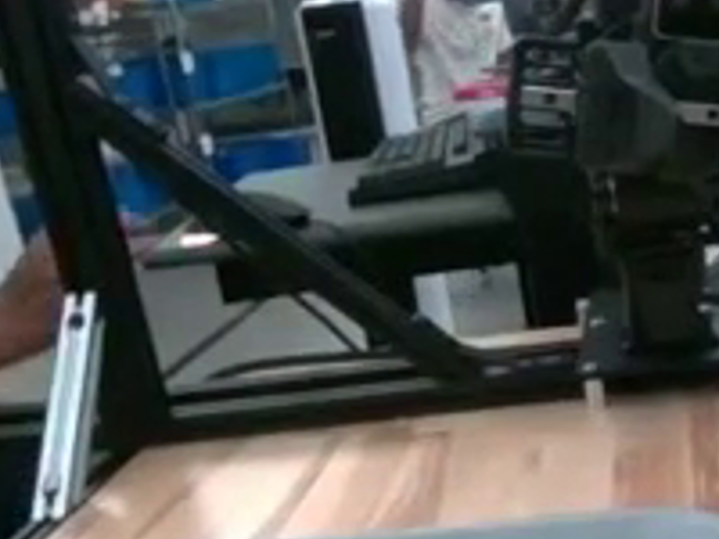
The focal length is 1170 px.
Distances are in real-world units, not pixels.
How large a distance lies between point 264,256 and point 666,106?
0.364m

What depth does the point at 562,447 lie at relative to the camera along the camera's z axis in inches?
26.76

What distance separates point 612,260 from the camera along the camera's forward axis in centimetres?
75.2

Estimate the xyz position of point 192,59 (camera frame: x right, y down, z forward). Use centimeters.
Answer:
(-61.9, -82.2, 507.3)

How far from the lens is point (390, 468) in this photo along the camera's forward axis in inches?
27.78

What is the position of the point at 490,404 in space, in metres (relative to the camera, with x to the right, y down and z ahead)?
(0.088, 0.090, 0.780)

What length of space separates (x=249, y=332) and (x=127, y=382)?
18.5cm

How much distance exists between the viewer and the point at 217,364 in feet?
3.023

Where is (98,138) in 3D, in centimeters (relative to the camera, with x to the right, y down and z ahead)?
(-15.4, -7.8, 80.1)

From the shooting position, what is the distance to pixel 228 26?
5135mm

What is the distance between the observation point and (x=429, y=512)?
0.631 meters

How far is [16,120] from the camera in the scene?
79.5cm

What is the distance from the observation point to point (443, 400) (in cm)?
78.9

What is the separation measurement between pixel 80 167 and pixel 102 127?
0.028 m

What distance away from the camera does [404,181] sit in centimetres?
132.9

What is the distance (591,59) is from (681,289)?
0.760ft
